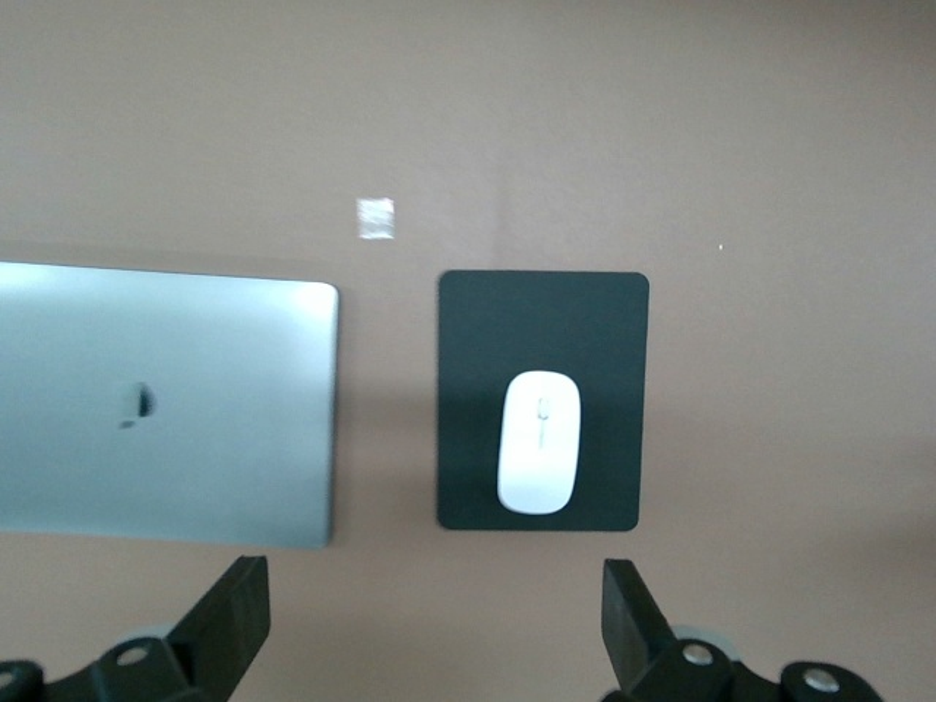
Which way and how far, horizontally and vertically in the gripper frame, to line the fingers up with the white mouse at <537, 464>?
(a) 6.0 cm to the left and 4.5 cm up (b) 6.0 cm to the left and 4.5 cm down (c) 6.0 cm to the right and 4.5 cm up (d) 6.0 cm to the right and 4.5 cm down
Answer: (d) 6.0 cm to the right and 4.5 cm down
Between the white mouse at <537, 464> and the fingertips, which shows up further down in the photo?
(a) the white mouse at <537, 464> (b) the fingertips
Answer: (b) the fingertips
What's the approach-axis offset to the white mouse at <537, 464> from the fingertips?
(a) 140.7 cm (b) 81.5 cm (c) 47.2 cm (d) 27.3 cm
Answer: (d) 27.3 cm
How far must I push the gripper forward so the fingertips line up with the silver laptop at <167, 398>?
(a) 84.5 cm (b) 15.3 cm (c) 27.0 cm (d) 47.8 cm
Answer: (c) 27.0 cm
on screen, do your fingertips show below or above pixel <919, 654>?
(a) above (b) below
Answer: (a) above
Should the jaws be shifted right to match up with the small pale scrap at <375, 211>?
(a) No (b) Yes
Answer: (a) No
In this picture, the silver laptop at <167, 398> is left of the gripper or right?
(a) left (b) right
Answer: (a) left
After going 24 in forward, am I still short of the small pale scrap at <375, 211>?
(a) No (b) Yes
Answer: (a) No
